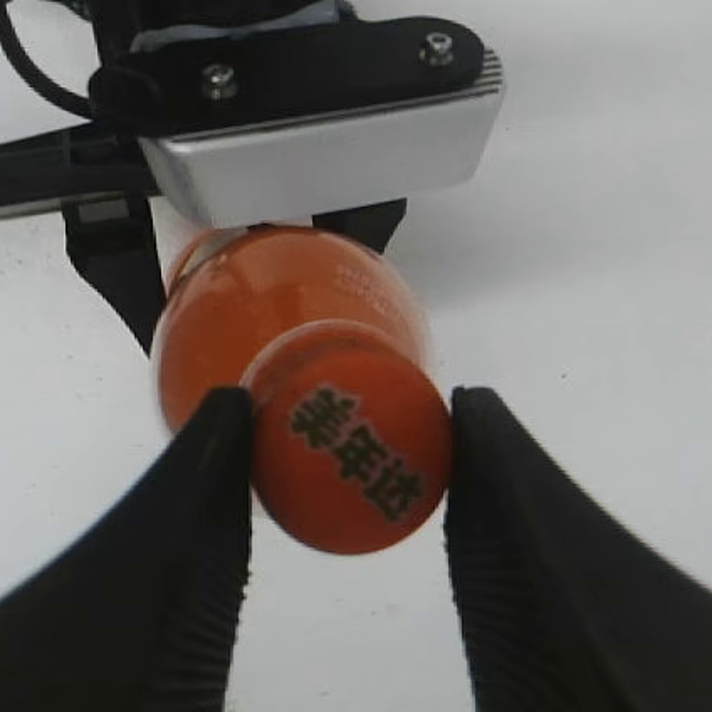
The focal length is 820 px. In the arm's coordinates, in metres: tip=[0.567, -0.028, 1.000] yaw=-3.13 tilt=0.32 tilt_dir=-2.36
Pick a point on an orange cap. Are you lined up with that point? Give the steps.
Orange cap: pixel (351, 444)
Where the gripper would land: (353, 452)
Offset right in the picture ≈ -0.003 m
Offset up in the picture ≈ 0.006 m
Picture right, in the arm's axes = (cos(yaw), sin(yaw)) = (cos(-3.13), sin(-3.13)) = (-1.000, -0.012)
Picture up, in the arm's axes = (-sin(yaw), cos(yaw)) = (0.012, -1.000)
Move = offset right * picture right + offset up * picture up = -0.003 * (-1.000, -0.012) + 0.006 * (0.012, -1.000) = (0.003, -0.006) m
New position = tip + move = (0.567, -0.028) + (0.003, -0.006) = (0.570, -0.034) m
Length of the move = sqrt(0.003^2 + (-0.006)^2) = 0.007 m
Lined up (within 0.02 m)? 0.007 < 0.02, so yes
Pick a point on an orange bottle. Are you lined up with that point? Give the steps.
Orange bottle: pixel (318, 301)
Where the gripper would land: (353, 452)
Offset right in the picture ≈ 0.004 m
Offset up in the picture ≈ 0.013 m
Picture right, in the arm's axes = (cos(yaw), sin(yaw)) = (cos(-3.13), sin(-3.13)) = (-1.000, -0.012)
Picture up, in the arm's axes = (-sin(yaw), cos(yaw)) = (0.012, -1.000)
Move = offset right * picture right + offset up * picture up = 0.004 * (-1.000, -0.012) + 0.013 * (0.012, -1.000) = (-0.004, -0.013) m
New position = tip + move = (0.567, -0.028) + (-0.004, -0.013) = (0.563, -0.041) m
Length of the move = sqrt((-0.004)^2 + (-0.013)^2) = 0.014 m
Lined up (within 0.02 m)? 0.014 < 0.02, so yes
